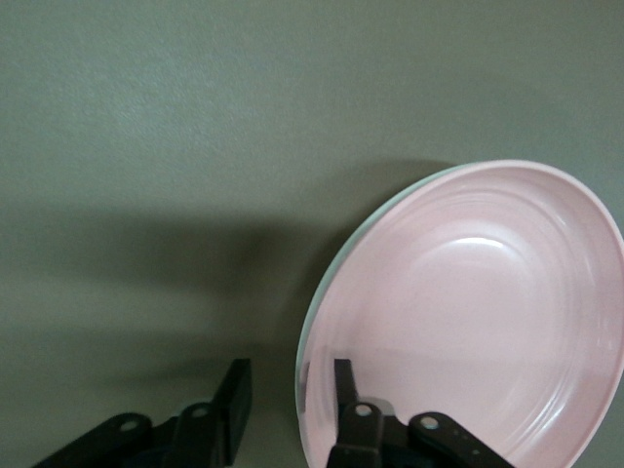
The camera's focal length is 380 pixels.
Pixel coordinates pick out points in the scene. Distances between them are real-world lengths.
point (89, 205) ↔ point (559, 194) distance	21.0 cm
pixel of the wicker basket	no wicker basket visible
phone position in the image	not in the image
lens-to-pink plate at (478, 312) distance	19.6 cm
